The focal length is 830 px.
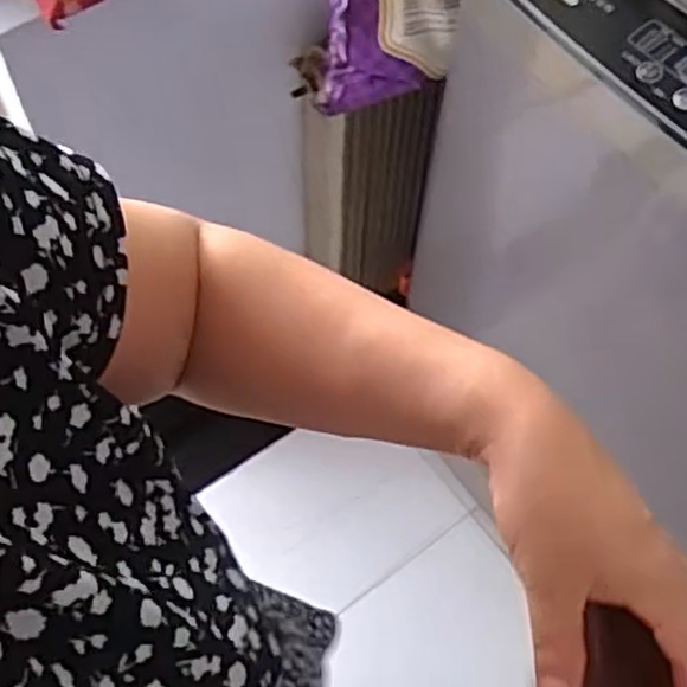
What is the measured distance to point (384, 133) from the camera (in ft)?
3.67

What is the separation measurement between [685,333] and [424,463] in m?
0.50

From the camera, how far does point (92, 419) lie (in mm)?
292

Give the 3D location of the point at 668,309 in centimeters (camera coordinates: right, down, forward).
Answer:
(50.7, -5.3, 127.7)

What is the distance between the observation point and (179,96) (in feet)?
3.63

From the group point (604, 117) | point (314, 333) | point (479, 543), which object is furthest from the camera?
point (479, 543)

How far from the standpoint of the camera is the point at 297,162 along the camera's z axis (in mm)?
1182

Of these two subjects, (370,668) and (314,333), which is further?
(370,668)

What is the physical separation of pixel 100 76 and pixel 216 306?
803 mm

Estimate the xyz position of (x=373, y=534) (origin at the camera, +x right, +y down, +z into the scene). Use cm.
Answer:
(5.4, 33.3, 147.1)

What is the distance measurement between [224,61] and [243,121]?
0.10m

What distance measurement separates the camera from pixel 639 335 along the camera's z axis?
132.3 cm

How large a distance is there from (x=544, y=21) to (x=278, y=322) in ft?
1.53

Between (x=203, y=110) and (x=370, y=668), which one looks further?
(x=370, y=668)

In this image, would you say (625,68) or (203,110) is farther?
(203,110)

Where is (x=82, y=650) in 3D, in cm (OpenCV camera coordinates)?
(-7.9, 9.3, 26.0)

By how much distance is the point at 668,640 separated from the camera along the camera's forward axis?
1.116 ft

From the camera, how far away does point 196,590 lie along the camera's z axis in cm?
32.2

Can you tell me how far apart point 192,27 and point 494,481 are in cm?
82.2

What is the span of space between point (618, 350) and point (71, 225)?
1179 millimetres

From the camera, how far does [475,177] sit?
1281 millimetres

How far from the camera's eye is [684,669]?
1.130ft

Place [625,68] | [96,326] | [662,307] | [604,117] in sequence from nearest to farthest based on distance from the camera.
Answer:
1. [96,326]
2. [625,68]
3. [604,117]
4. [662,307]
